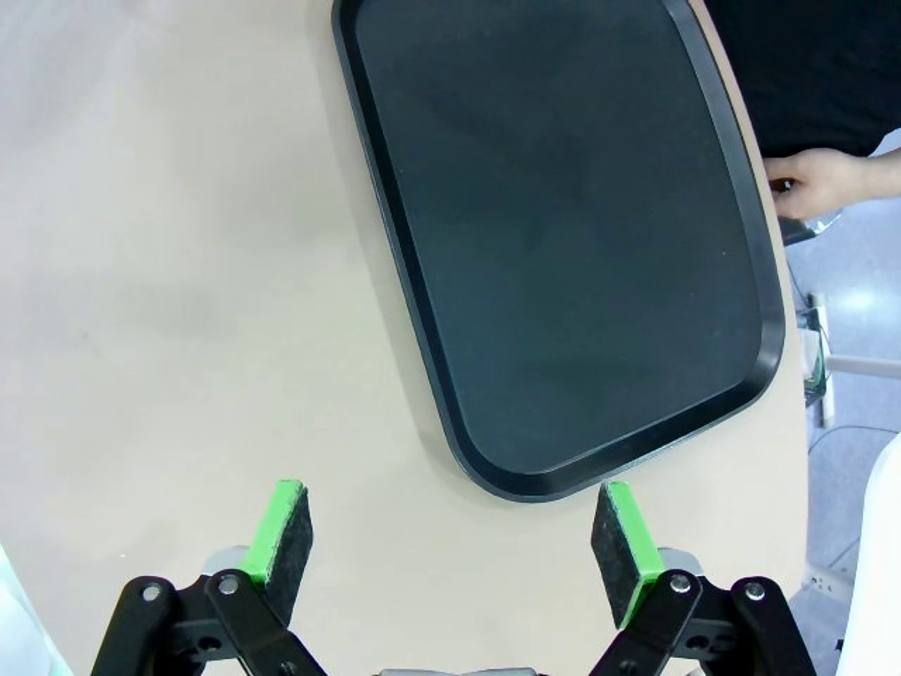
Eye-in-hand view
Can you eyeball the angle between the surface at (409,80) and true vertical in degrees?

90°

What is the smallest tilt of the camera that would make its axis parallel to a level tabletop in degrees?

76°

